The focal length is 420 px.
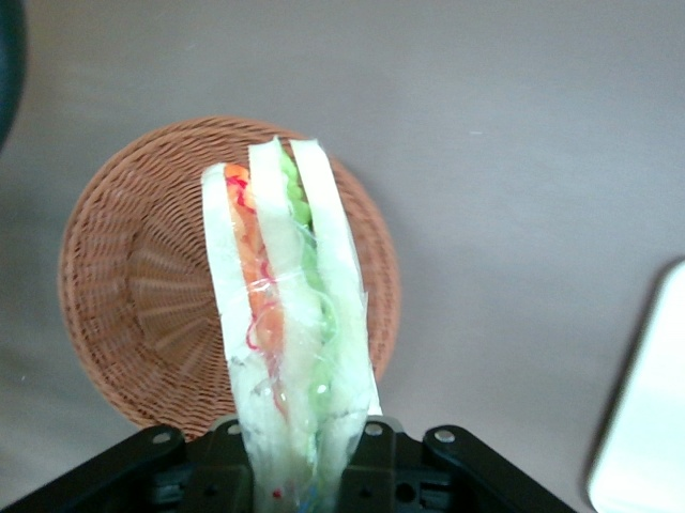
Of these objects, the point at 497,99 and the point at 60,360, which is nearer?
the point at 497,99

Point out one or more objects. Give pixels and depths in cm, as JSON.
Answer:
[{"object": "basket", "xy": [140, 300], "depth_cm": 39.7}, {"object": "sandwich", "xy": [288, 310], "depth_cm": 12.0}]

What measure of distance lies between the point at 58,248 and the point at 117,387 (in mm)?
154

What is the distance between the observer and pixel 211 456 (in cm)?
10.2

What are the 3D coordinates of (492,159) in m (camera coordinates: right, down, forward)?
(0.130, -0.090, 0.364)

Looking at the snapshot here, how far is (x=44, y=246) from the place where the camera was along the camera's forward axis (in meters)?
0.409

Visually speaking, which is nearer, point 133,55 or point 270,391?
point 270,391

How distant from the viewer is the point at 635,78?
0.347 m

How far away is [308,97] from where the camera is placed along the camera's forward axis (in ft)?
1.210

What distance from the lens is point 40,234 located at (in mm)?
407

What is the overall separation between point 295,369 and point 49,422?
0.464 meters

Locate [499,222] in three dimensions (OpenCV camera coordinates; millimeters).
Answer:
(138, -35, 372)

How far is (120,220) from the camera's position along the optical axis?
36.9cm

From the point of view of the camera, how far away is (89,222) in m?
0.350

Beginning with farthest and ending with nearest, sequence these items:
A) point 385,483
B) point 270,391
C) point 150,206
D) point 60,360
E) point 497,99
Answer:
point 60,360, point 150,206, point 497,99, point 270,391, point 385,483

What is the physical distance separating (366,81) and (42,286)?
14.81 inches

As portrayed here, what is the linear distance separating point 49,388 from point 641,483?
59.7cm

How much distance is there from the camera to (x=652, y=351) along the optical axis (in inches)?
14.69
